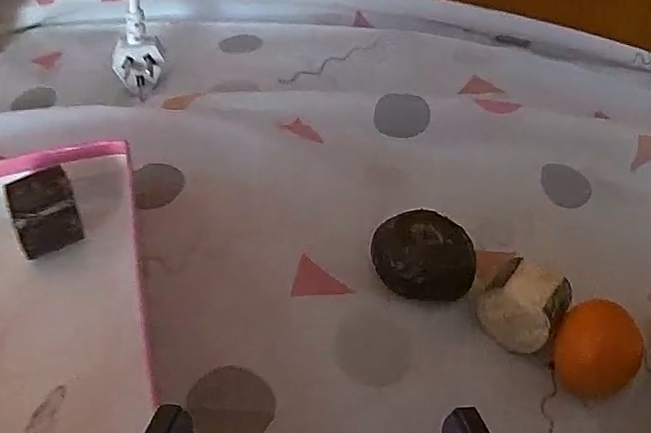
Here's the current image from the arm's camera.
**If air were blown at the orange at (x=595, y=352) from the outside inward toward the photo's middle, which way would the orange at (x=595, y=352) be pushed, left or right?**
left

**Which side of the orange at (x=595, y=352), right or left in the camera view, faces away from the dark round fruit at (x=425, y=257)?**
right

